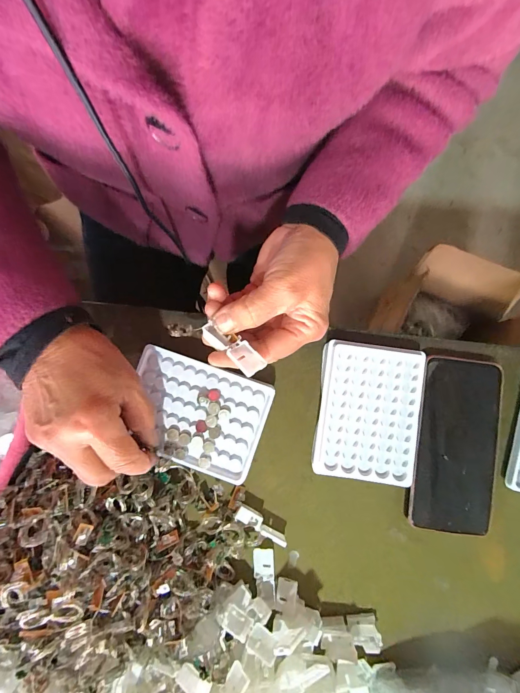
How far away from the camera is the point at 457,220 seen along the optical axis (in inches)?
42.81

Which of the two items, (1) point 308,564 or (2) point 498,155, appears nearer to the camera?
(1) point 308,564

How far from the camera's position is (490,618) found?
31.2 cm

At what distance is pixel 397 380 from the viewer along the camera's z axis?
12.02 inches

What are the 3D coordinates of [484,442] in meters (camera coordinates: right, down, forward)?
(0.212, 0.091, 0.308)

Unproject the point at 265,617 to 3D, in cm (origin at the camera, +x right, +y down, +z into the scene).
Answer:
(0.5, 24.1, 28.9)

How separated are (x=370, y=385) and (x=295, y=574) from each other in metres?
0.199

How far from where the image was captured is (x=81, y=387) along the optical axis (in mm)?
227

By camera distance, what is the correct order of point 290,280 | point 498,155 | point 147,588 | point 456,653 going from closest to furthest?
1. point 290,280
2. point 147,588
3. point 456,653
4. point 498,155

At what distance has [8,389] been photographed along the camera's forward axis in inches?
13.03

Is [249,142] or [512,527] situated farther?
[512,527]

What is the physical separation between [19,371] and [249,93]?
24.4 cm

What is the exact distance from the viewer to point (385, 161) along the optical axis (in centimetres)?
25.0

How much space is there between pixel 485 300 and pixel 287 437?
2.579 feet

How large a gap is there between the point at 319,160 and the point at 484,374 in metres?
0.250

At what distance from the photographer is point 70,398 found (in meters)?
0.222

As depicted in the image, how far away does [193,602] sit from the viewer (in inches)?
11.47

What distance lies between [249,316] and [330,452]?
0.516 feet

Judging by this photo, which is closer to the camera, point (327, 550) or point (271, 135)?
point (271, 135)

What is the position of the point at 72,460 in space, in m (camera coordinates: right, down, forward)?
(-0.133, 0.081, 0.232)

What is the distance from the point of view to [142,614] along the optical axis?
0.885 ft

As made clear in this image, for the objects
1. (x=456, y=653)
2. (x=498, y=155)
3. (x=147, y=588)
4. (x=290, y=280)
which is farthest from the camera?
(x=498, y=155)

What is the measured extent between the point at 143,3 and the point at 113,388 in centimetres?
22.5
